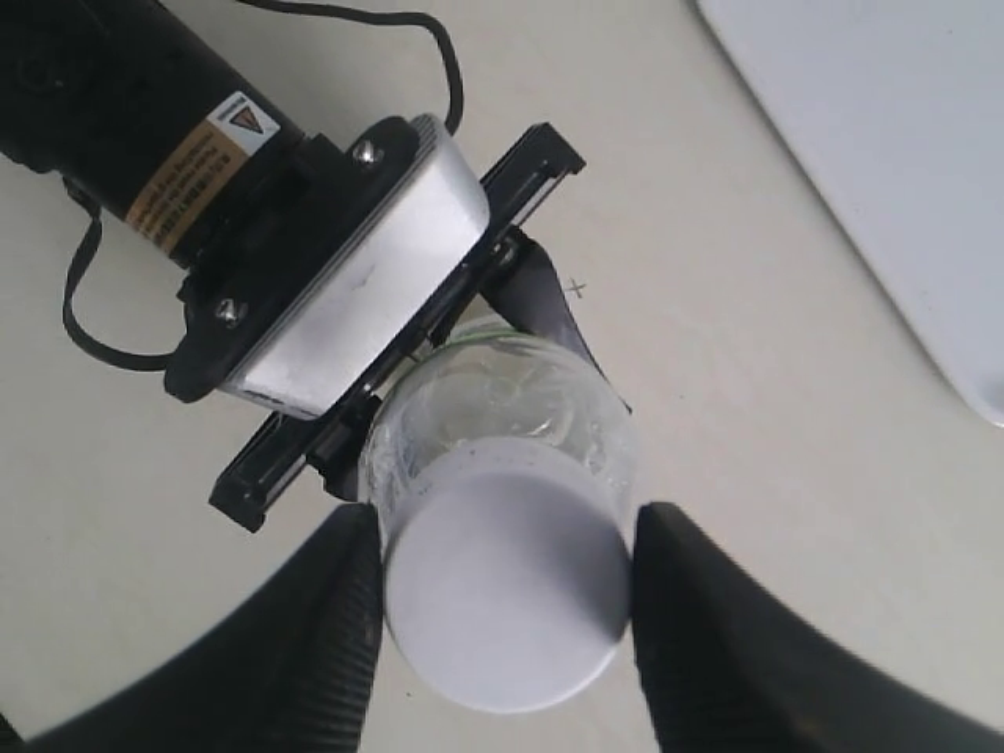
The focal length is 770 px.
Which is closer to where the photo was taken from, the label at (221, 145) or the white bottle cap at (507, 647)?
The white bottle cap is the nearer one.
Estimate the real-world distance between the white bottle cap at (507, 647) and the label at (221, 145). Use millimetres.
163mm
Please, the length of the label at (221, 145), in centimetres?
That's around 5cm.
